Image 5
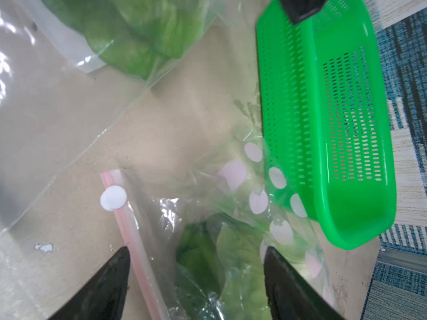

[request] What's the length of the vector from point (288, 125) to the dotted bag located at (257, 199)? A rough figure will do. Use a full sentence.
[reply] The distance from point (288, 125) to the dotted bag located at (257, 199) is 107 mm.
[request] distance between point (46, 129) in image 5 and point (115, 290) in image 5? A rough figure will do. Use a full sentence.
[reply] The distance from point (46, 129) in image 5 to point (115, 290) in image 5 is 135 mm.
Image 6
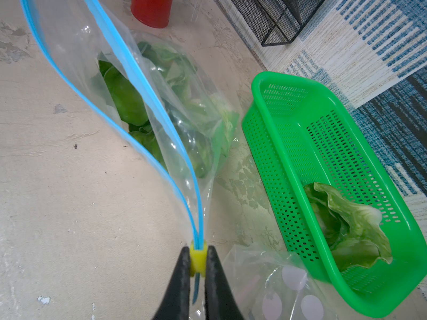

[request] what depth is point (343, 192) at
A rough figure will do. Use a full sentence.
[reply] The camera sees point (343, 192) at a depth of 448 mm.
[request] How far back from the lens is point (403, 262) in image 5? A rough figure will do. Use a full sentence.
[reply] Measured from the camera, point (403, 262) in image 5 is 562 mm away.
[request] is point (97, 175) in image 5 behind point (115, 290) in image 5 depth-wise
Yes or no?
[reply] Yes.
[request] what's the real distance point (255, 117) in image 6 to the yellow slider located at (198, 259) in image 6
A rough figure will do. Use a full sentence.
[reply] Between point (255, 117) in image 6 and the yellow slider located at (198, 259) in image 6, the distance is 302 mm.
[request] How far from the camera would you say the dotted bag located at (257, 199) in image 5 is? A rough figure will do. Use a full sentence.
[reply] The dotted bag located at (257, 199) in image 5 is at a depth of 193 mm.
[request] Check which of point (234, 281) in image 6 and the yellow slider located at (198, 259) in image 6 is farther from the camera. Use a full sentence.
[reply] Out of point (234, 281) in image 6 and the yellow slider located at (198, 259) in image 6, the one further from the camera is point (234, 281) in image 6.
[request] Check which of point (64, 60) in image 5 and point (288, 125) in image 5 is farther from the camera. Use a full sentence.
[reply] Between point (64, 60) in image 5 and point (288, 125) in image 5, the more distant from the lens is point (288, 125) in image 5.
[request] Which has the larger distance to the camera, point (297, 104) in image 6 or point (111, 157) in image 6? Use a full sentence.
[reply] Comparing point (111, 157) in image 6 and point (297, 104) in image 6, the more distant object is point (297, 104) in image 6.
